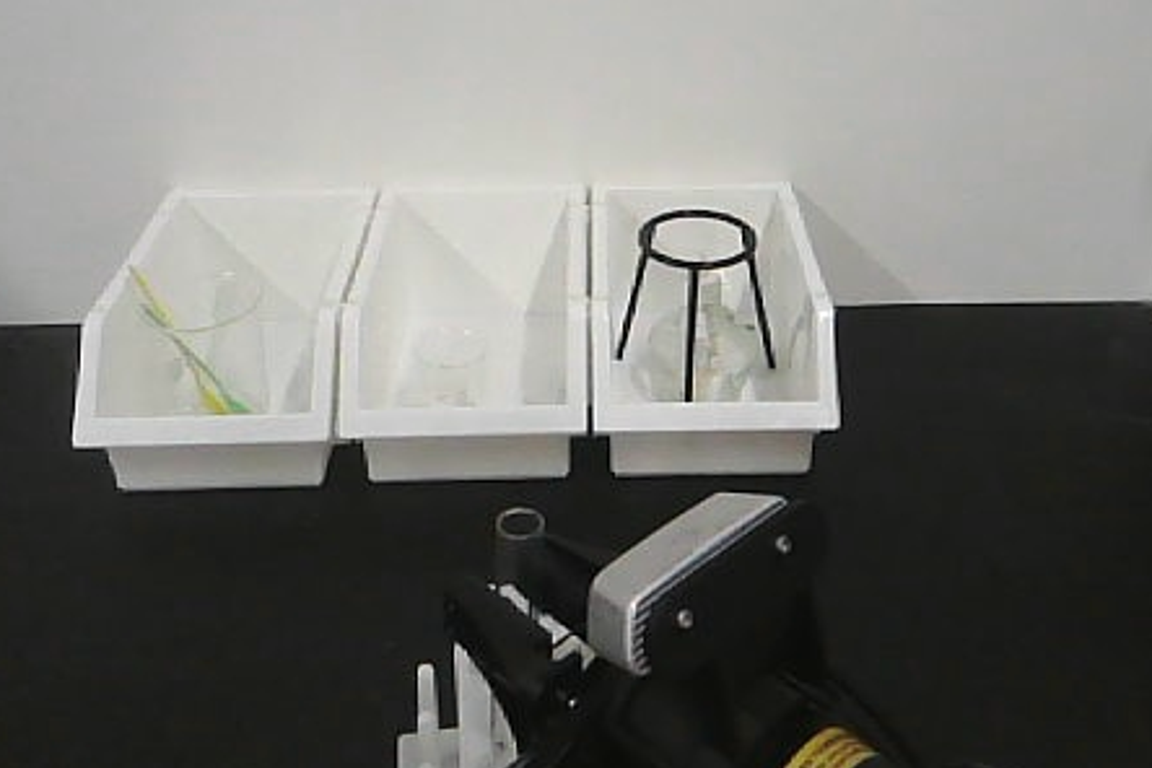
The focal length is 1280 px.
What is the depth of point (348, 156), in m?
0.96
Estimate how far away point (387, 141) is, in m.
0.96
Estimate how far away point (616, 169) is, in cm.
98.0
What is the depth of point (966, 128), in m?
0.97
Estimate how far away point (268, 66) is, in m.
0.93
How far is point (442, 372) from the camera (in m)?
0.92
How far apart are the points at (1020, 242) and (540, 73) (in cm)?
40.4
